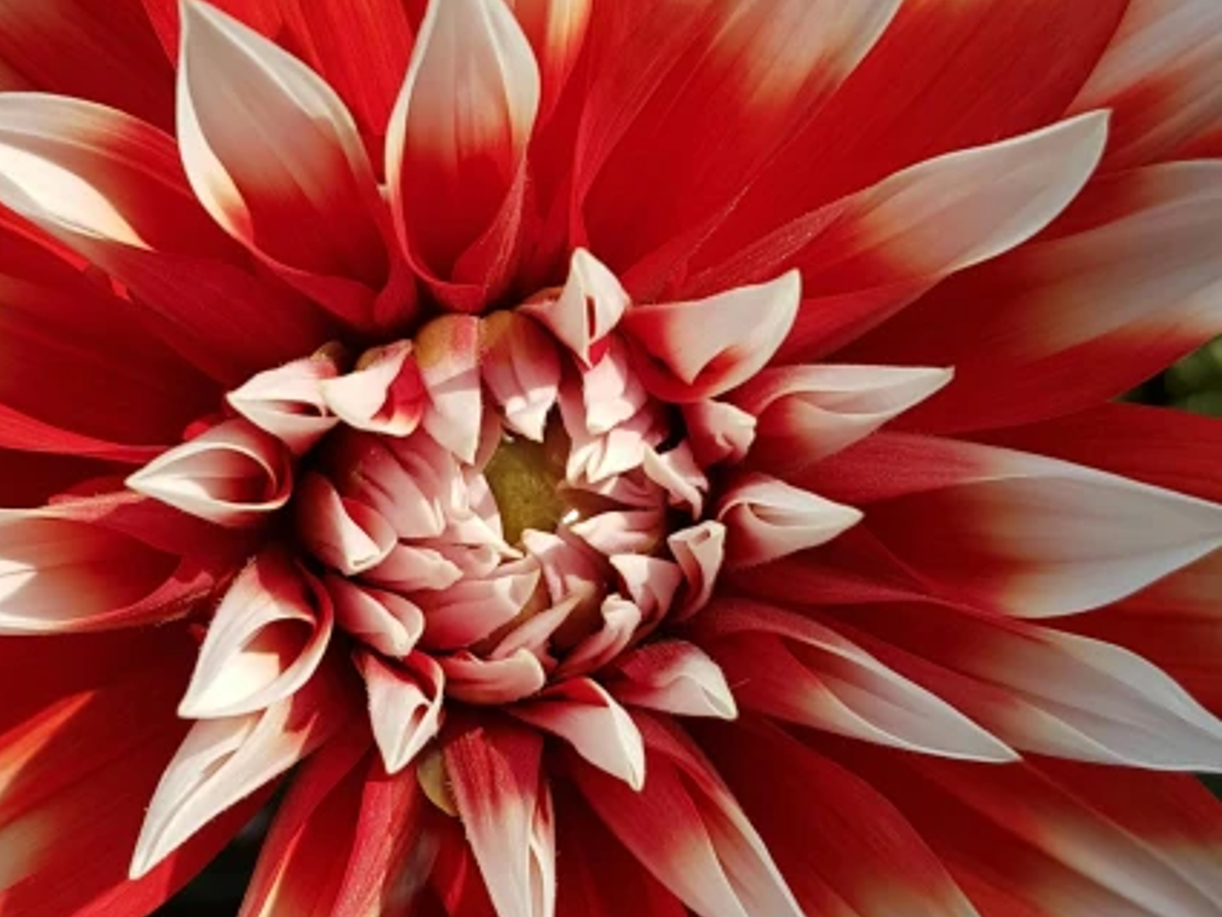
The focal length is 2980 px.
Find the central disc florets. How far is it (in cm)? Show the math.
Position in the image: (493, 501)
Edge pixels: (228, 587), (757, 415)
Span in pixels = sqrt((757 - 228)^2 + (587 - 415)^2) = 556 px
True span ≈ 4.8 cm
Distance from the camera = focal length * true span / span in pixels = 2980 * 4.8 / 556 = 25.7 cm
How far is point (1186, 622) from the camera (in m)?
0.27
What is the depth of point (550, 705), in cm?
25.7
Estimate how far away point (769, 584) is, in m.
0.26
